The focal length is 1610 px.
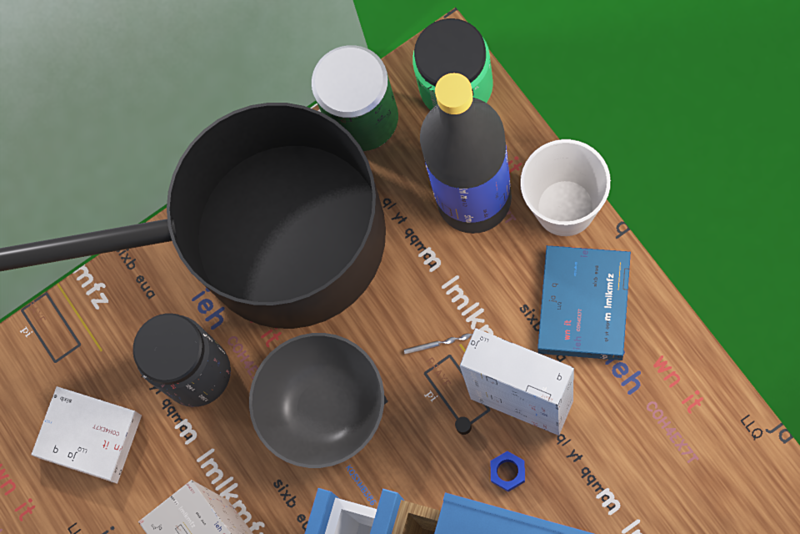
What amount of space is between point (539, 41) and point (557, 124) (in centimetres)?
14.4

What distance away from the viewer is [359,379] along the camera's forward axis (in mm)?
1568

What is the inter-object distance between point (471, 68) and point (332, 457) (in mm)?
396

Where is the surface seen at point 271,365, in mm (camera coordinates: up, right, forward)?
(-95, -125, 1556)

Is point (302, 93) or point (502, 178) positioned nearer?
point (502, 178)

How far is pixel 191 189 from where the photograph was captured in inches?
62.44

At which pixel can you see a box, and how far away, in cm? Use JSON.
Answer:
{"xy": [517, 381], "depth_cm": 139.1}

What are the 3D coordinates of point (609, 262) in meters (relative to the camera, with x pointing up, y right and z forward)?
(0.004, 0.204, 1.561)

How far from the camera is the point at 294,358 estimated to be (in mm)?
1570

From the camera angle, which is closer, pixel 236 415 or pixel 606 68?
pixel 236 415

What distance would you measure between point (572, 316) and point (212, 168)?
388mm

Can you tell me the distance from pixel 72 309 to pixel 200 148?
224 mm

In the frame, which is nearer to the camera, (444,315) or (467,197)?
(467,197)

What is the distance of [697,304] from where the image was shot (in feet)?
7.99

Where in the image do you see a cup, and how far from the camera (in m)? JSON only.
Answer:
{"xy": [565, 185], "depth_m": 1.607}

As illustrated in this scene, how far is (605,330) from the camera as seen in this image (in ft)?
5.07

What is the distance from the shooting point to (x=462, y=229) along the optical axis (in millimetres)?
1599

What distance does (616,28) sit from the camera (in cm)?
256.1

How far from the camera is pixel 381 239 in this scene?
158.0 cm
